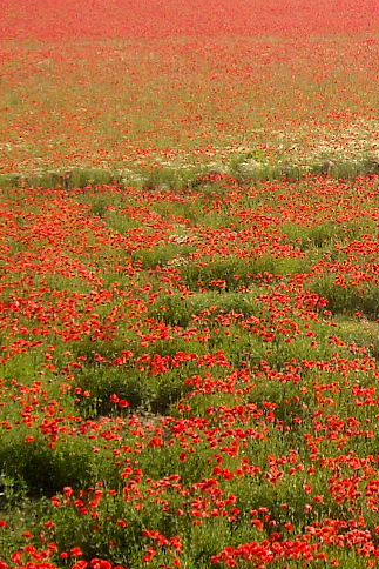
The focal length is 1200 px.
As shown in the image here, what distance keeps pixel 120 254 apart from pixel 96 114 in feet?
40.4

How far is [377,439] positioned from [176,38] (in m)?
35.3

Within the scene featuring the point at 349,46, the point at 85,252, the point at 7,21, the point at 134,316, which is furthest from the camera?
the point at 7,21

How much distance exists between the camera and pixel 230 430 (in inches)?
372

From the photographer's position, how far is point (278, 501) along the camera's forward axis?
8.52 m

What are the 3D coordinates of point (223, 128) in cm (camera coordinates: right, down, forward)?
(71, -325, 2491)

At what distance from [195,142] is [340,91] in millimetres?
7732

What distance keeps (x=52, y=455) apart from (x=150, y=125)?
54.6ft

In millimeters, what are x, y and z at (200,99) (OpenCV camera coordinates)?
(255, -4469, 28833)

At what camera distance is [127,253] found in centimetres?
1521

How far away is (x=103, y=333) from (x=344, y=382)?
2540 mm

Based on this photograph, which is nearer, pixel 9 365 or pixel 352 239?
pixel 9 365

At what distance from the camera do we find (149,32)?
148 feet

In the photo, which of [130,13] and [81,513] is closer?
[81,513]

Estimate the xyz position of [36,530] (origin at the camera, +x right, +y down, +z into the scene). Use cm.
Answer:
(-105, 170, 850)

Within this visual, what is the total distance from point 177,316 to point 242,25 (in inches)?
1460

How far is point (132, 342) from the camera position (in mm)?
11513

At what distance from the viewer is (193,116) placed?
2634 cm

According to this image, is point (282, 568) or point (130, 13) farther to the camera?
point (130, 13)

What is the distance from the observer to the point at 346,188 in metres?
19.0

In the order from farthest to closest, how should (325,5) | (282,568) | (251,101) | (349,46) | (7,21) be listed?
(325,5) → (7,21) → (349,46) → (251,101) → (282,568)

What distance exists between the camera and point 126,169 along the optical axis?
68.8 feet

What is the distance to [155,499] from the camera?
8505mm
